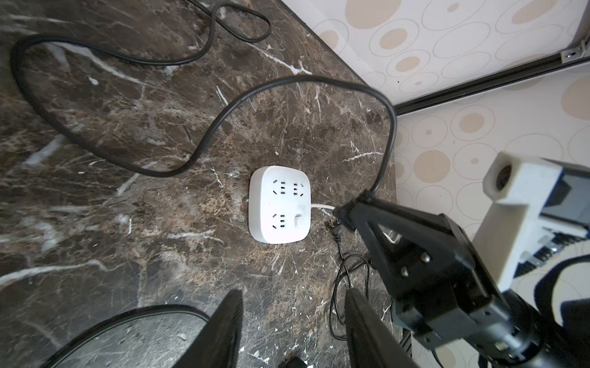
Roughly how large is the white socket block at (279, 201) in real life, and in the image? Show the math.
Real size ~ 9.6 cm
Edge pixels: (279, 166), (279, 243)
Size in the image = 243 - 166 = 77 px
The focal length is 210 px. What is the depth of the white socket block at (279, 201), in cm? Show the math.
Depth = focal length * real size / size in the image = 210 * 9.6 / 77 = 26.2 cm
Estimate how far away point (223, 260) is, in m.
0.244
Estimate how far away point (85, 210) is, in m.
0.164
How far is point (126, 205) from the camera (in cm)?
18.3
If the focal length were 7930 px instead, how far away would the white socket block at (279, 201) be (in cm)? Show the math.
Depth = focal length * real size / size in the image = 7930 * 9.6 / 77 = 988.7 cm
